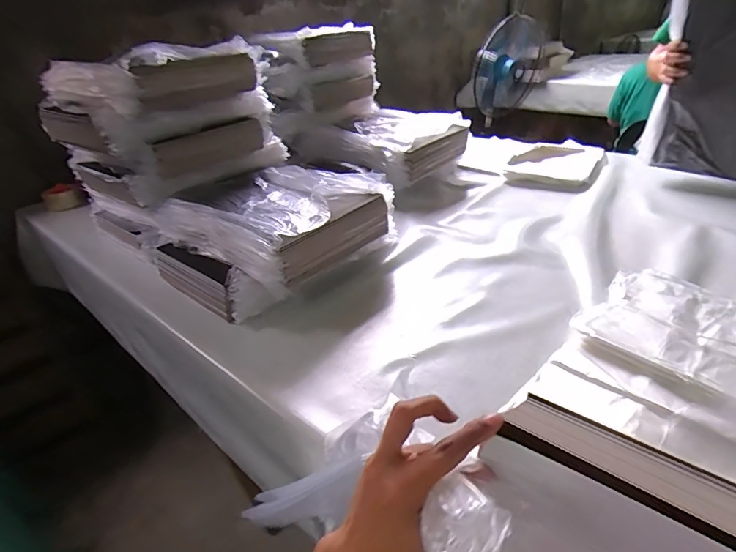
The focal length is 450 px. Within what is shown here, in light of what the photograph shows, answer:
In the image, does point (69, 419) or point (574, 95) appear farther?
point (574, 95)

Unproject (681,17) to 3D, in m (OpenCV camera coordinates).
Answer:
(0.636, -0.523, 0.905)

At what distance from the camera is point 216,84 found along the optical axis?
903 millimetres

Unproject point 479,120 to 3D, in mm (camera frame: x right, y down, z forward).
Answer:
(579, -809, 2319)

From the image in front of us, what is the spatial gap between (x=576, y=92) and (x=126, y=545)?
257.3cm

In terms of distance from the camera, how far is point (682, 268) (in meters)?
0.754

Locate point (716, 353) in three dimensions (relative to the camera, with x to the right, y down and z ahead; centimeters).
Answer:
(42.7, 9.5, 54.7)

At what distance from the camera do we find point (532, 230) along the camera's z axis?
94.4 centimetres

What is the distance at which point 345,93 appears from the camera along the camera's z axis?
1.342 metres

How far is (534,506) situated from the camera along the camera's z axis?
27.4 centimetres

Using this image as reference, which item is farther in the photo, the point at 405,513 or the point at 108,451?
the point at 108,451

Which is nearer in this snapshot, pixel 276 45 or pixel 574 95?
pixel 276 45

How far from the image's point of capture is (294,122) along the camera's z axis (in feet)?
4.253

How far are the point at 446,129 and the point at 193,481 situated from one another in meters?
1.289

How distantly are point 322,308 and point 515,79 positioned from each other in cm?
174.4

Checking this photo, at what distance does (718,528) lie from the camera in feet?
0.804

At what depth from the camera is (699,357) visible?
54.4cm

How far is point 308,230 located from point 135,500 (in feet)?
3.754

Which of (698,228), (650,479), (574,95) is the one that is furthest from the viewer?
(574,95)

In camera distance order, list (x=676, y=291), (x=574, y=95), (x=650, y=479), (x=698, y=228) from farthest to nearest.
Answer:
(x=574, y=95), (x=698, y=228), (x=676, y=291), (x=650, y=479)

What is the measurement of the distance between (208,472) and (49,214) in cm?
90.9

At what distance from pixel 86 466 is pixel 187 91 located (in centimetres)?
117.4

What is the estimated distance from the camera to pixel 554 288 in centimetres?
74.1
